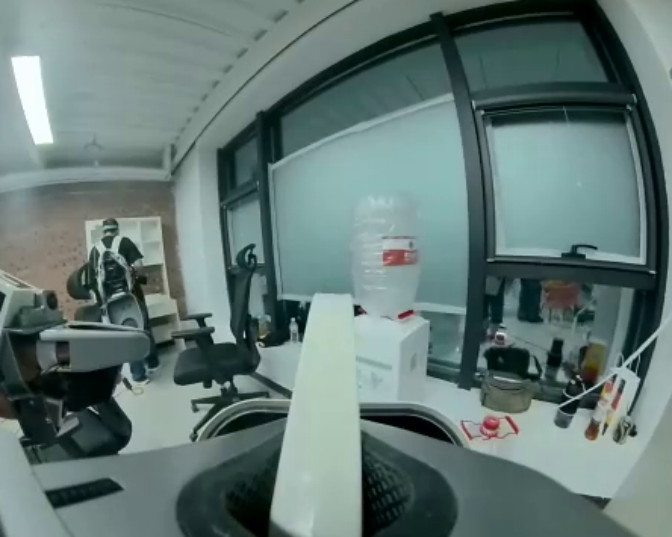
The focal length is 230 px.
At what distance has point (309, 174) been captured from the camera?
5.892ft

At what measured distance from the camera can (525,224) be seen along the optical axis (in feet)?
3.137

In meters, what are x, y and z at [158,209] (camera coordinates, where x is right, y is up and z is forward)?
(-2.636, 0.970, 2.890)

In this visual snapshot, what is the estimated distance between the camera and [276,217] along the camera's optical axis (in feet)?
6.874

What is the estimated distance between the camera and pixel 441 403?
98.6 cm

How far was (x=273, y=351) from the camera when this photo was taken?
5.795 feet

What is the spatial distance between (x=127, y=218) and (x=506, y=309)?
409.7 cm

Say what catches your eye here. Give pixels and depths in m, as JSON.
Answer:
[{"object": "white strip", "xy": [320, 398], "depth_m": 0.075}]

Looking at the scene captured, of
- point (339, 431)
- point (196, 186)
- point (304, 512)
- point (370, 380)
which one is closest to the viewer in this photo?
point (304, 512)

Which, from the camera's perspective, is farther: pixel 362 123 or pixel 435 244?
pixel 362 123

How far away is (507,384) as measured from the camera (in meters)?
0.838

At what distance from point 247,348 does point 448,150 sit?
1688mm

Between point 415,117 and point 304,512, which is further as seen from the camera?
point 415,117

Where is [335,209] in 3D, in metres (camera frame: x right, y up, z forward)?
(-0.004, 0.433, 1.671)

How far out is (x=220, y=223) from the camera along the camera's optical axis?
2.659 m

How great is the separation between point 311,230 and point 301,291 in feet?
1.735

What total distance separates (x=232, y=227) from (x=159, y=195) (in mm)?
1561

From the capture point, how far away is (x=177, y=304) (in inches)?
118.52
